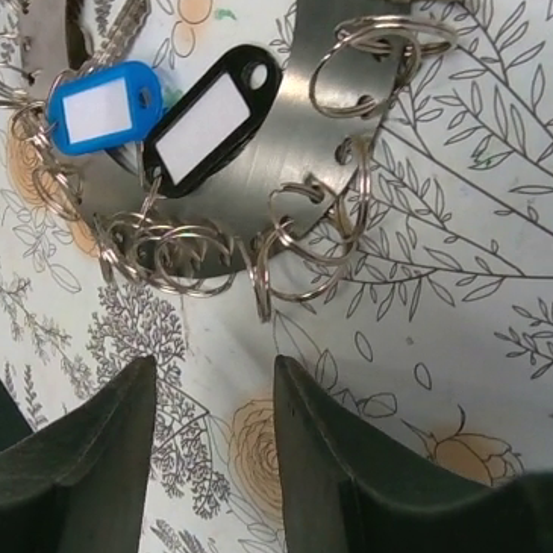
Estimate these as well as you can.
Prompt: From the middle of the image, which direction, left or right, should a sideways sweep go so that it reaches the border having never met the blue-tagged key @ (105, 111)?
1: left 2: right
Response: 2

Prompt: To put a marker next to the blue-tagged key @ (105, 111) on the side nearest the black tag @ (223, 111), should it go on the left or right of the blue-tagged key @ (105, 111) in the photo?
1: right 2: left
Response: 1

